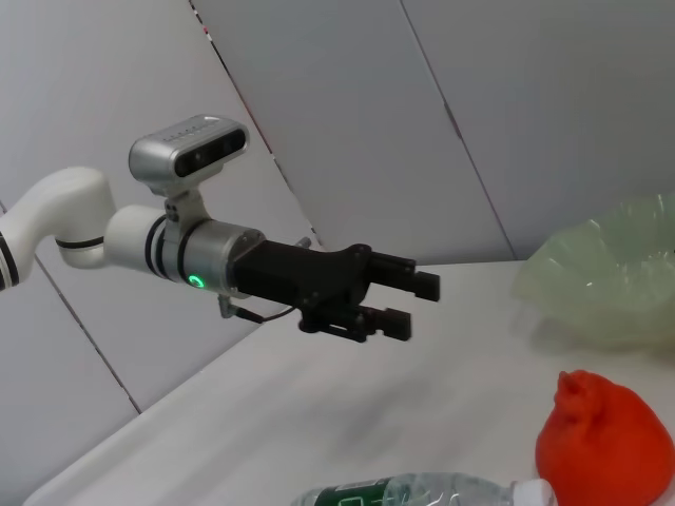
Operator: Which is at less depth: the point at (478,414) or the point at (110,55)?
Robot: the point at (478,414)
Operator: does the point at (95,444) exceed 200 cm in distance from the camera
Yes or no?
Robot: no
Operator: What's the camera depth reading for the point at (466,71), in centimetres?
Robot: 72 cm
Operator: From this vantage point, how far off is the point at (219,189), in centimetres?
Robot: 104 cm
